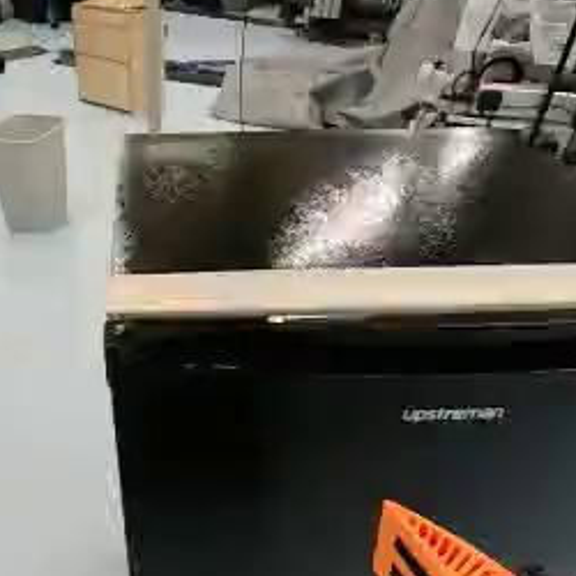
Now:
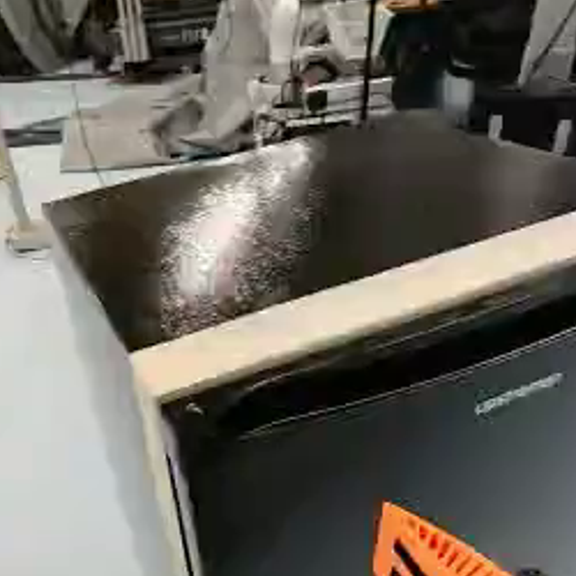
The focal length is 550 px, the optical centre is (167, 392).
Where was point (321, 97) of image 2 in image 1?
[495, 98]
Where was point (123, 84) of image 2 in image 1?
[304, 38]
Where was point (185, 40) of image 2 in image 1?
[382, 5]
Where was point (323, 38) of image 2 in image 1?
[524, 35]
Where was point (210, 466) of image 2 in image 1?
[141, 384]
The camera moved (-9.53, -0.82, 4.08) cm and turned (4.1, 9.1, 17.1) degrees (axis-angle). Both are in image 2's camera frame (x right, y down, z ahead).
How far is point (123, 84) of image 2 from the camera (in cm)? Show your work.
Same point in image 1: (304, 38)
Lens distortion: small
With the camera's turn undone = (304, 38) rotated by (-4.1, -9.1, -17.1) degrees = (114, 84)
Parallax in x = 114 - 123 = -9 px, too small to triangulate
Depth: about 558.7 cm
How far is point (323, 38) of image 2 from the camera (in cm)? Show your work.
Same point in image 1: (524, 35)
Lens distortion: too large to triangulate
Depth: about 248.2 cm
